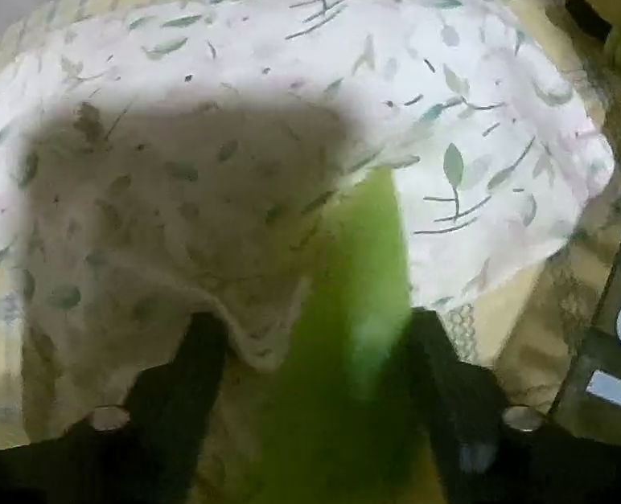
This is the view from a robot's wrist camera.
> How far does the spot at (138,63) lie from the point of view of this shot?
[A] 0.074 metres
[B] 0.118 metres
B
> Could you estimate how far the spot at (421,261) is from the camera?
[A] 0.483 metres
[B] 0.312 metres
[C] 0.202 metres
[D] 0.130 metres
D
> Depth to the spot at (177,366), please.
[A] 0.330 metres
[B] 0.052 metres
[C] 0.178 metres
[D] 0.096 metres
D
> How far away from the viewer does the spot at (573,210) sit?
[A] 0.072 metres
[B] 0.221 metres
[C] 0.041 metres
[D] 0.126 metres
D
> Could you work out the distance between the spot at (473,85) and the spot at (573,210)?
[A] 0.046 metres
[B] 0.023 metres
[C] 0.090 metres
A
